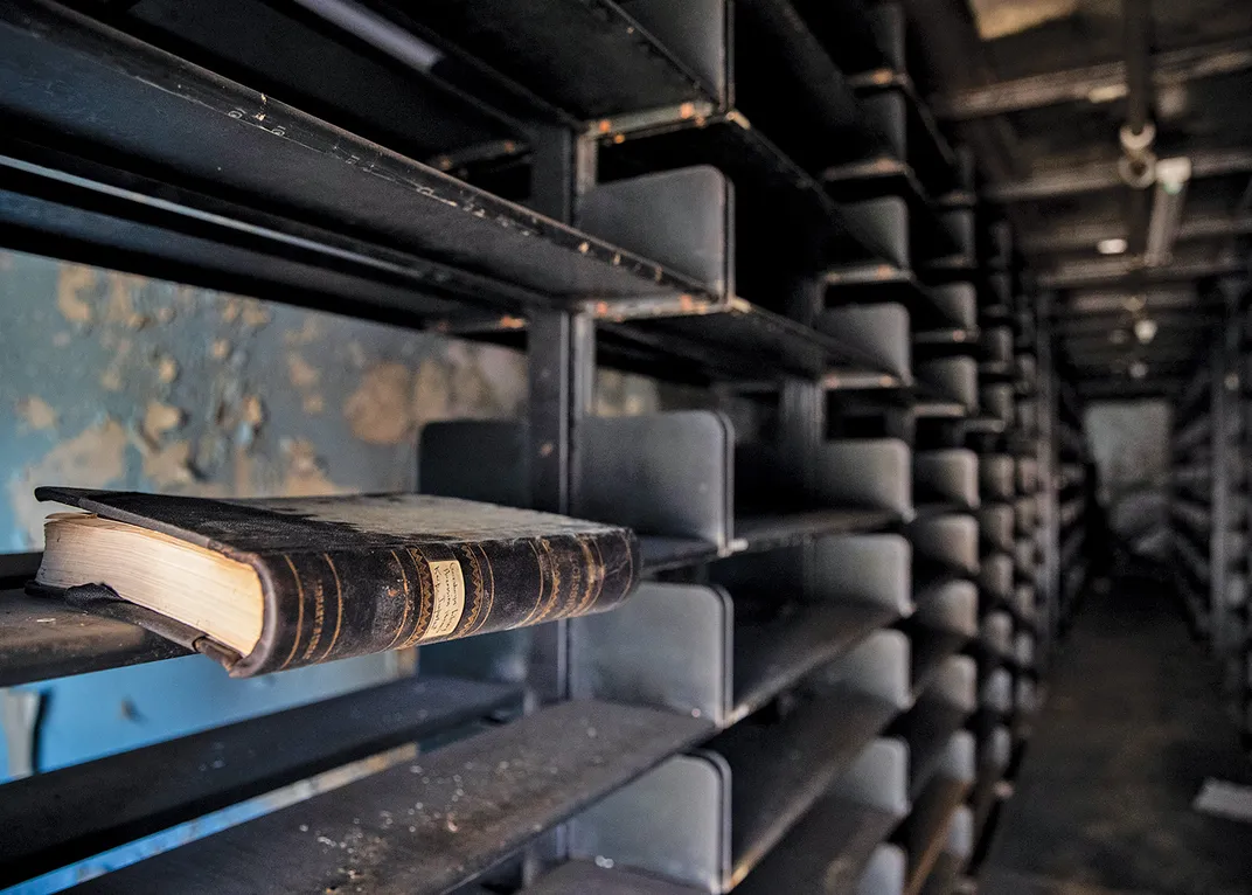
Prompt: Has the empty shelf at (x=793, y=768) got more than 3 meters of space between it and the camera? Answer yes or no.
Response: no

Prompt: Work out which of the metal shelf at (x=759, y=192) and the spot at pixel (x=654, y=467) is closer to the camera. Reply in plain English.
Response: The closer one is the spot at pixel (x=654, y=467).

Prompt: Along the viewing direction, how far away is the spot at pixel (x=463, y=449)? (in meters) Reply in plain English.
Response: The spot at pixel (x=463, y=449) sits about 1.56 meters away.

